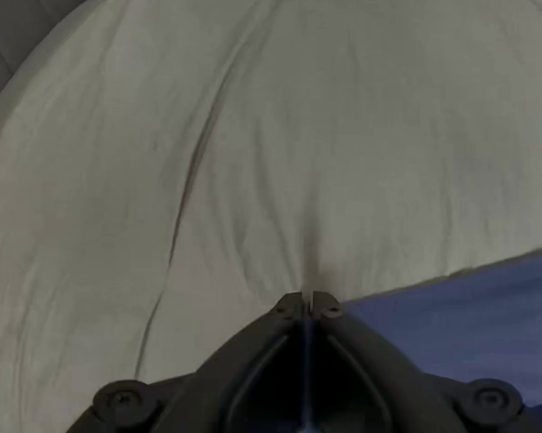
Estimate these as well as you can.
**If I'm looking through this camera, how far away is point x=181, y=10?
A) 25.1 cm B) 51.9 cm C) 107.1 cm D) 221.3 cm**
A

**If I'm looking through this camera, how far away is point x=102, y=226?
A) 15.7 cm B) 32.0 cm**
A

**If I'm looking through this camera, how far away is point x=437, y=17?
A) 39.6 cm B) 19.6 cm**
B

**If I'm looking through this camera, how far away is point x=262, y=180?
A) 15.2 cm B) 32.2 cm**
A

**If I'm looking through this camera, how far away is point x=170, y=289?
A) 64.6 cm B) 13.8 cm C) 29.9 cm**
B

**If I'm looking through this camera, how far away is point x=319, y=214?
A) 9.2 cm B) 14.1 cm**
B

